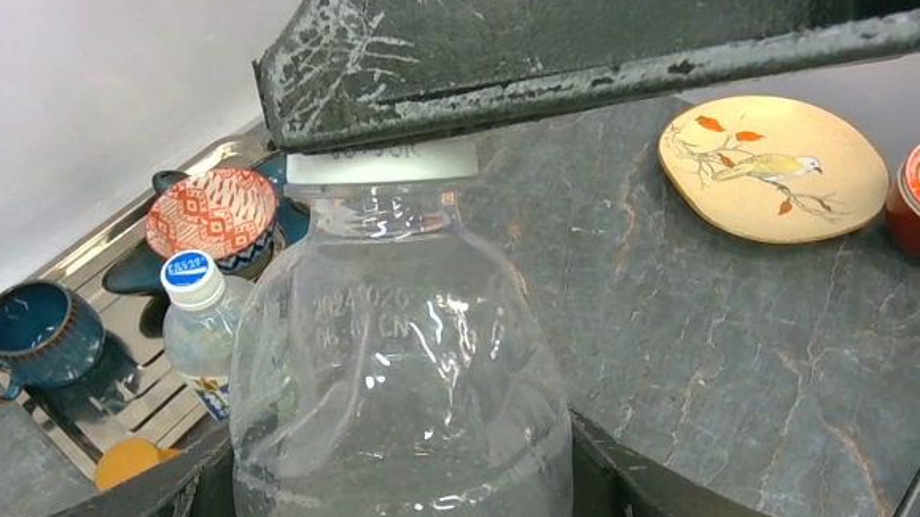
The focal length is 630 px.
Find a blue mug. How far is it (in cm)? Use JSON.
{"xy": [34, 342], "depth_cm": 54.0}
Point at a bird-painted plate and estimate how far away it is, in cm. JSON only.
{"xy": [772, 169], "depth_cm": 60.3}
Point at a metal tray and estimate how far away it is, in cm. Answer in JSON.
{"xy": [132, 395], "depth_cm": 53.1}
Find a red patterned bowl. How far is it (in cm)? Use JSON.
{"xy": [217, 212], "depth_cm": 59.9}
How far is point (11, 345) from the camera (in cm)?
51.7
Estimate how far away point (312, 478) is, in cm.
8.8
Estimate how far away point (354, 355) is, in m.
0.089
